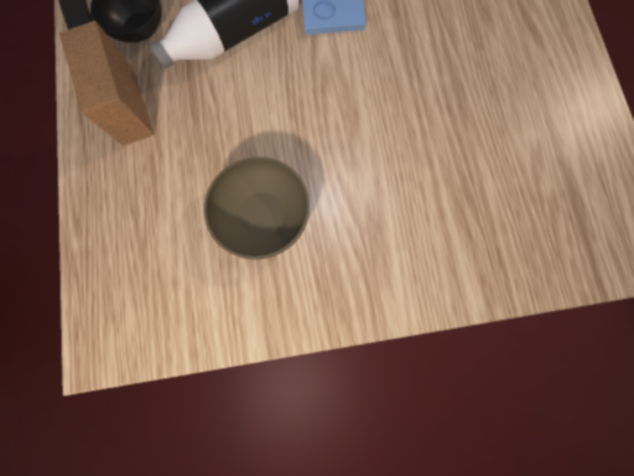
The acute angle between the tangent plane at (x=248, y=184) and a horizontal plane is 32 degrees.
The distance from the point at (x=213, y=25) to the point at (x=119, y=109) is 150 mm.
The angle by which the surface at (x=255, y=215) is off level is 0 degrees.
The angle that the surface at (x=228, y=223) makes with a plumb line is 58 degrees.
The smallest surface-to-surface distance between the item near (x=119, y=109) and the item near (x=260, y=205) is 117 mm.
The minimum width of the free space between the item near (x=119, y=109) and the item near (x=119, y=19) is 18 mm.
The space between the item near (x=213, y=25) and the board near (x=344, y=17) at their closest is 8 mm.
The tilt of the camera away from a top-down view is 11 degrees.
